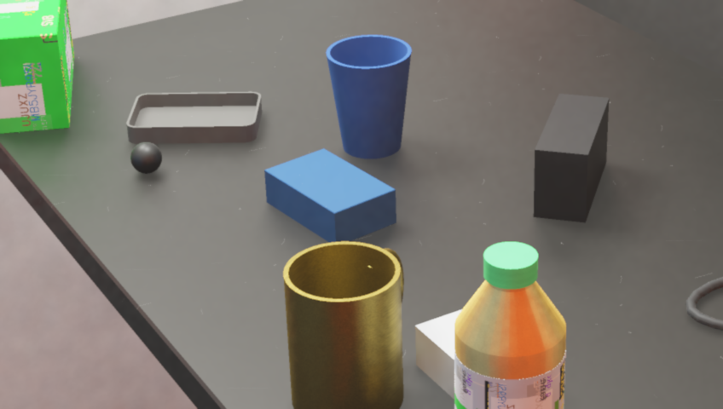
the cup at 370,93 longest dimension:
0.1 m.
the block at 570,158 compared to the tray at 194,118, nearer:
The block.
